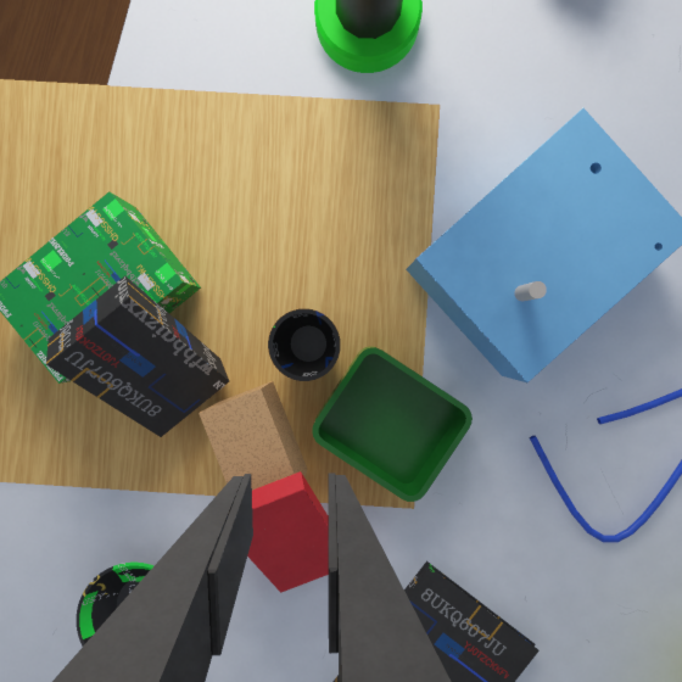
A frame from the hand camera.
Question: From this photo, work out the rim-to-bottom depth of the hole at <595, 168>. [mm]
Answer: 9

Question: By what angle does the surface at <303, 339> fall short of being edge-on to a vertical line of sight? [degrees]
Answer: 90

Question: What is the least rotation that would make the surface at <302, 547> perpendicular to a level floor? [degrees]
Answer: 52

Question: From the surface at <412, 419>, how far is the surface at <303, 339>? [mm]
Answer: 117

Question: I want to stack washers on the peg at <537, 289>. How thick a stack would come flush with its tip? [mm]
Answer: 30

